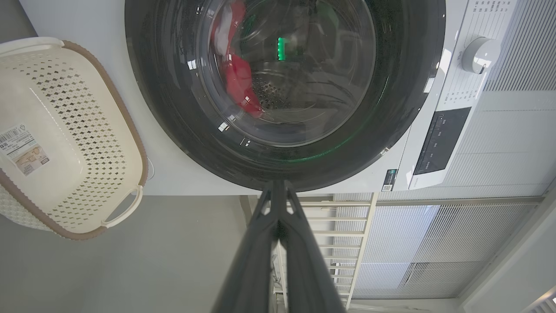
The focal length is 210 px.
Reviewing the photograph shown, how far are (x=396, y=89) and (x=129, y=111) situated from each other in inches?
20.43

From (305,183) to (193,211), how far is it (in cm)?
76.8

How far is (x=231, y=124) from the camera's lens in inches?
17.80

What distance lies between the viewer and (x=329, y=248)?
1.98 meters

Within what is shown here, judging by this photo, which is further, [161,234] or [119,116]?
[161,234]

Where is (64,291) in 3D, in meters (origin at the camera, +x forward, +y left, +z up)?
(0.434, 0.471, -0.277)

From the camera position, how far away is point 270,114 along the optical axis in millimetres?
502

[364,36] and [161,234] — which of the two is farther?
[161,234]

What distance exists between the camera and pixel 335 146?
44.0cm

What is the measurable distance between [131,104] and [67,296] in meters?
0.45

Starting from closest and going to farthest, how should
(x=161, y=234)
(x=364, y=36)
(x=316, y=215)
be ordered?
1. (x=364, y=36)
2. (x=161, y=234)
3. (x=316, y=215)

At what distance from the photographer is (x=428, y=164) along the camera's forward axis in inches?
17.62

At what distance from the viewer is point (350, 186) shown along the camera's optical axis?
48.4 centimetres

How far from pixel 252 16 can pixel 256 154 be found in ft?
0.86

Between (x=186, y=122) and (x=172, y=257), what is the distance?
0.71 meters

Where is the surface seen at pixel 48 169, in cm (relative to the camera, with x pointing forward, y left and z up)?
(39.7, 45.8, -0.6)

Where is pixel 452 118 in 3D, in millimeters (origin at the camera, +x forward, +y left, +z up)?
(395, -336, 93)

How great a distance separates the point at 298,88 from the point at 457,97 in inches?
11.84

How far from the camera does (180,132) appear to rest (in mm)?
402

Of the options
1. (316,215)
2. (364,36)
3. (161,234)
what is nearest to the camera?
(364,36)

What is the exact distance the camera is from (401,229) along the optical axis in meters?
2.02

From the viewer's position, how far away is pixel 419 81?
0.33m

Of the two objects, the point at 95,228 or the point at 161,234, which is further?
the point at 161,234
